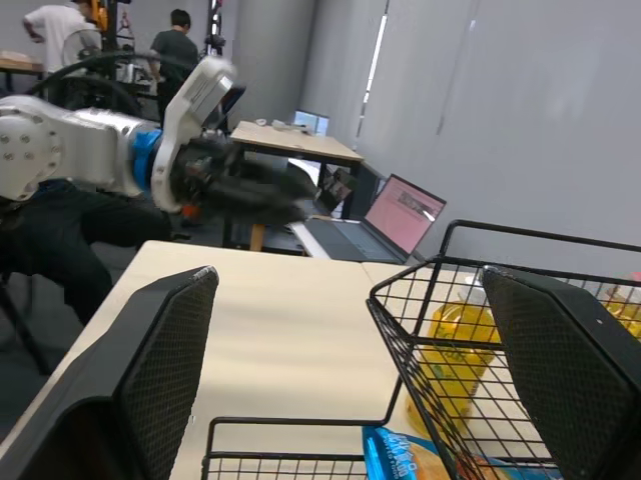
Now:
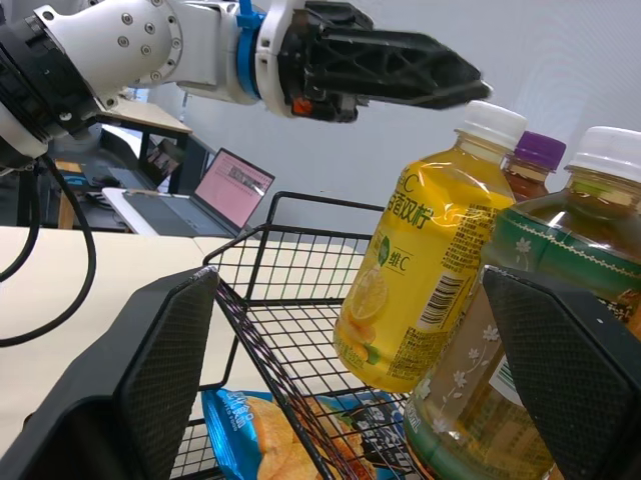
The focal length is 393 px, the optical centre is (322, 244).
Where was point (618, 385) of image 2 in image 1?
on the gripper
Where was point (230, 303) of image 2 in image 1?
[395, 339]
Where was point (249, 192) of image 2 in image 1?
[419, 217]
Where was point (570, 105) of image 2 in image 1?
out of view
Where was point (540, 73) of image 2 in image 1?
out of view
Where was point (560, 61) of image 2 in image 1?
out of view
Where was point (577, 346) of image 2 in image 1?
on the gripper
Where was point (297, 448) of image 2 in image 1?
out of view
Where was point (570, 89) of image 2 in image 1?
out of view
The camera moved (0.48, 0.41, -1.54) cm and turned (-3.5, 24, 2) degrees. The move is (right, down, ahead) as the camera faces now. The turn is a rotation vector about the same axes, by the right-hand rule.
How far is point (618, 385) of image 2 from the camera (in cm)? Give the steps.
In image 1: it moves with the camera, so can't triangulate
Depth ~ 6.0 cm
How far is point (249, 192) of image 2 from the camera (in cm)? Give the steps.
In image 1: (419, 217)
Lens distortion: small
With the camera's turn undone = (419, 217) rotated by (3.5, -24, -2) degrees = (250, 192)
Shift in x = 250 - 249 = 1 px, too small to triangulate
Depth ~ 106.5 cm
